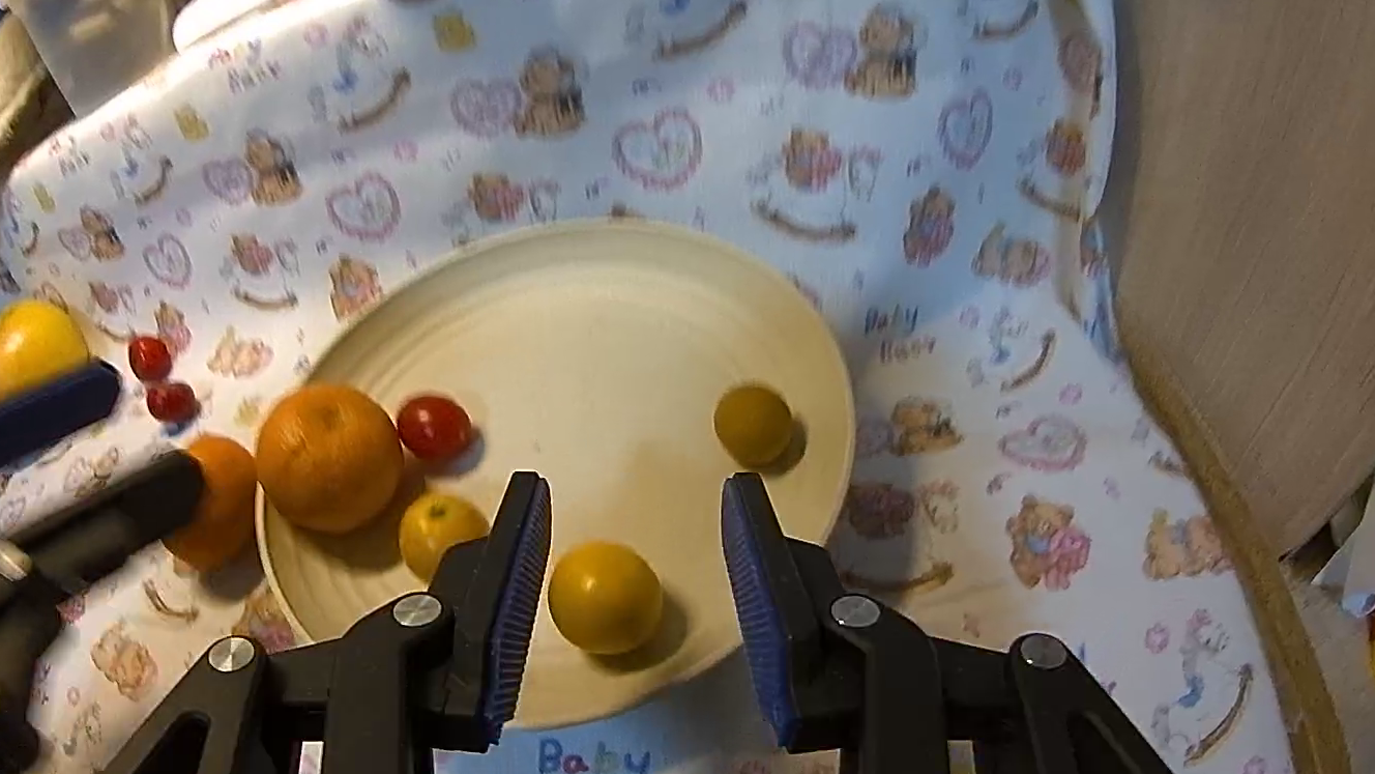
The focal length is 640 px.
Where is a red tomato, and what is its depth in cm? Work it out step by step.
Position in the image: (432, 424)
Opposite edges: (422, 396), (447, 458)
Span in the image = √((447 - 422)² + (458 - 396)²) = 67 px
Real span ≈ 2.3 cm
Distance from the camera = focal length × real span / span in the image = 640 × 2.3 / 67 = 22.0 cm
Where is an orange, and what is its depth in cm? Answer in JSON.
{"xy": [328, 452], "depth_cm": 17.2}
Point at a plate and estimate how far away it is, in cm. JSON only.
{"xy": [593, 344], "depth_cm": 24.0}
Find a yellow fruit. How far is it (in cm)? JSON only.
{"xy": [605, 593], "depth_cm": 14.4}
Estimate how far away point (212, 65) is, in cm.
21.0
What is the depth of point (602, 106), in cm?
24.0
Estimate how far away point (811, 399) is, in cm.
19.2
